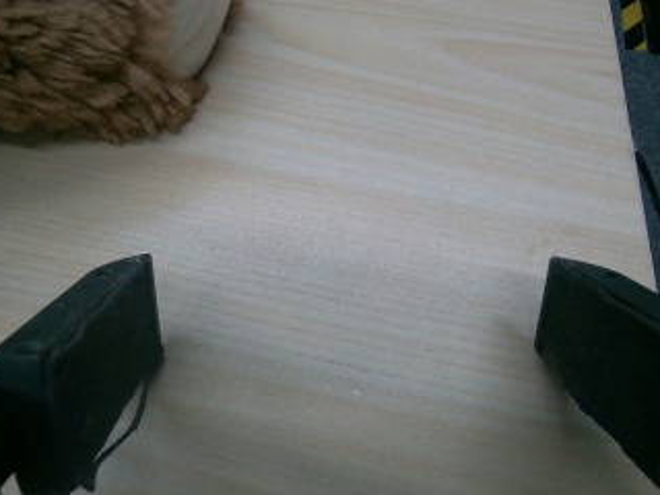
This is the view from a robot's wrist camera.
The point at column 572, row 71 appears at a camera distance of 148 millimeters.
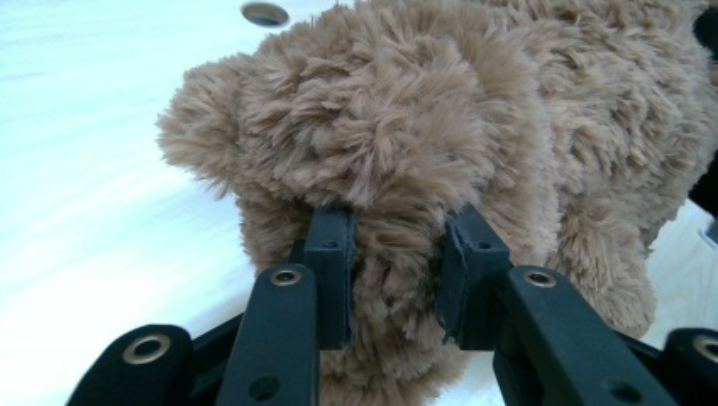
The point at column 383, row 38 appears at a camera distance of 104 millimeters.
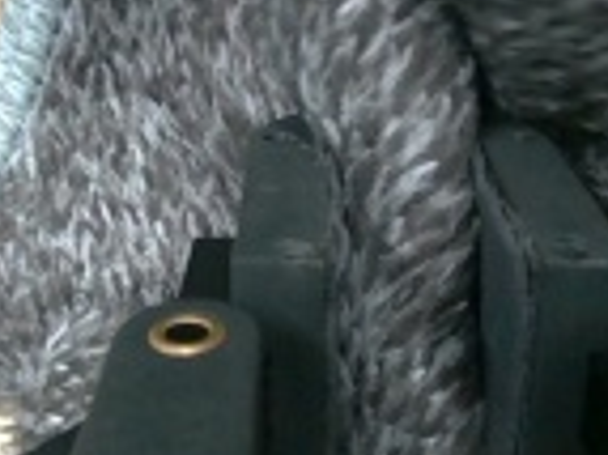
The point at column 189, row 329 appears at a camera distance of 71 millimeters.
